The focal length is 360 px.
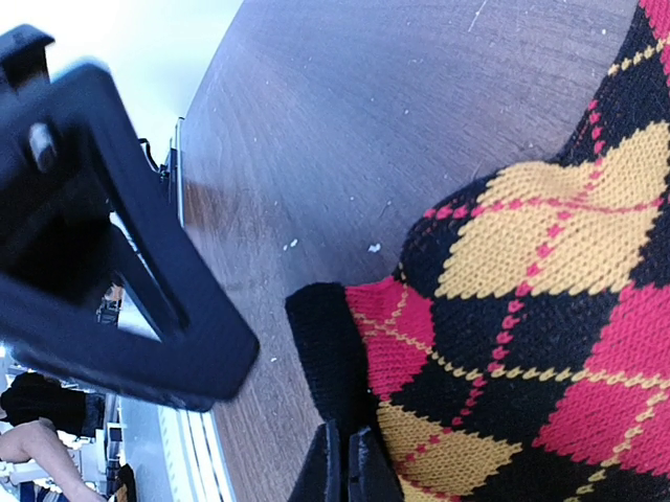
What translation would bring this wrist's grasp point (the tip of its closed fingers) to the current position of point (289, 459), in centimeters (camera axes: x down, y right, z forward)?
(3.1, -2.2, 3.3)

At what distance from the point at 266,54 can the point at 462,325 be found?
27.0 centimetres

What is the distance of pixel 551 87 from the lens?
0.241 ft

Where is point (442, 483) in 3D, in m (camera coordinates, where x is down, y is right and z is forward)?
(0.055, 0.024, 0.068)

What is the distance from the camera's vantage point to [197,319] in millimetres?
64

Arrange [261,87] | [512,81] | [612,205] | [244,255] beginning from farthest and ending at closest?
1. [261,87]
2. [244,255]
3. [512,81]
4. [612,205]

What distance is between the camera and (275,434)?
5.36 inches

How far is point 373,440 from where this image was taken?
0.259 ft

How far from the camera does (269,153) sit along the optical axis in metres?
0.197

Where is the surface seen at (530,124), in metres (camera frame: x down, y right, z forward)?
(-0.031, 0.048, 0.077)

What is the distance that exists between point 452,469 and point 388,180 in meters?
0.088

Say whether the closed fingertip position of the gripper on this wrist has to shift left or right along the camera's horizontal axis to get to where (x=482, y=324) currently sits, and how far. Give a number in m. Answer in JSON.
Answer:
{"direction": "right", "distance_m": 0.026}

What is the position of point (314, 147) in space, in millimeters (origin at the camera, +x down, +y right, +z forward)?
(-46, -12, 158)

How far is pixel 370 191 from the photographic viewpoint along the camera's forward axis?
122mm

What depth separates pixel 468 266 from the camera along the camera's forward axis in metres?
0.064

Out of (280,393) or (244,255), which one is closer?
(280,393)

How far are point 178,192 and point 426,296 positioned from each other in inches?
15.28

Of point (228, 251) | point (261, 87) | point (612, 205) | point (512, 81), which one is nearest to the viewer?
point (612, 205)

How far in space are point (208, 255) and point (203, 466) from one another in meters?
0.150

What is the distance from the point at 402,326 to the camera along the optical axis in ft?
0.287

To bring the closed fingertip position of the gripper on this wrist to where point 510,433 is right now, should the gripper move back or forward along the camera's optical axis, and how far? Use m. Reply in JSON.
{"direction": "back", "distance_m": 0.032}

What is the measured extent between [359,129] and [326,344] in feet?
0.275

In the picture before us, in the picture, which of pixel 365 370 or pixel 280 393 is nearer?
pixel 365 370

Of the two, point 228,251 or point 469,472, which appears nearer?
point 469,472

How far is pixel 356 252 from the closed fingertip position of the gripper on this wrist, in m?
0.060

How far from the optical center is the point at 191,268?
0.067 meters

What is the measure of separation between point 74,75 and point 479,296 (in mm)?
96
